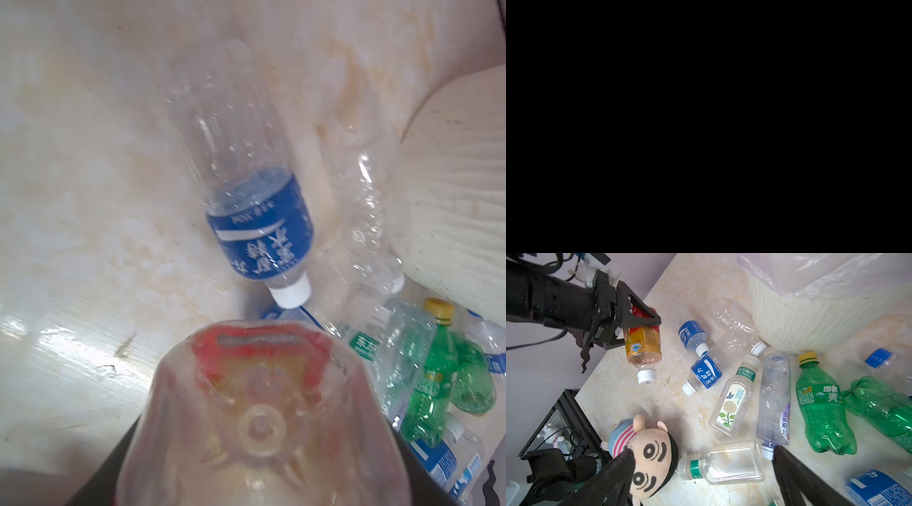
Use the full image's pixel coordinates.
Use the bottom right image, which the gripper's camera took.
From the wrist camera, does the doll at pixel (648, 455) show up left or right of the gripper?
left
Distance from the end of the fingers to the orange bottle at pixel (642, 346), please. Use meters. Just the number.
0.196
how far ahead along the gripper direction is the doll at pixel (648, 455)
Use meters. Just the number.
0.111
